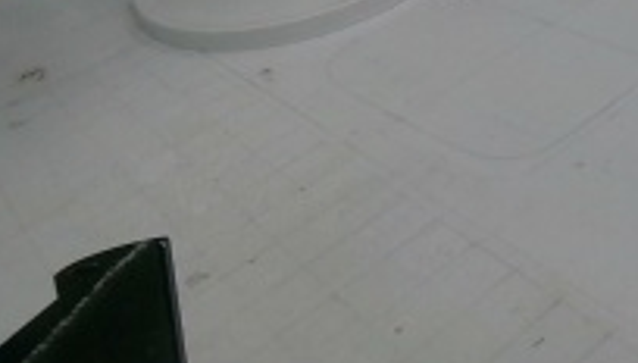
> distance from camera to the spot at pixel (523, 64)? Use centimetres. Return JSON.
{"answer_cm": 31.4}
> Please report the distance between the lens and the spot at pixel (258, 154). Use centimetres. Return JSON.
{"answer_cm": 31.1}
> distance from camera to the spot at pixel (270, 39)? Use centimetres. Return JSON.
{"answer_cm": 38.9}
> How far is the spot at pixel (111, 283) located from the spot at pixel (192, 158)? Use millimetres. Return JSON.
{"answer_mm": 247}
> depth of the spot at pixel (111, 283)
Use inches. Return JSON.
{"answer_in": 3.2}
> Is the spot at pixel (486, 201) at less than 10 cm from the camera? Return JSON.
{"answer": false}
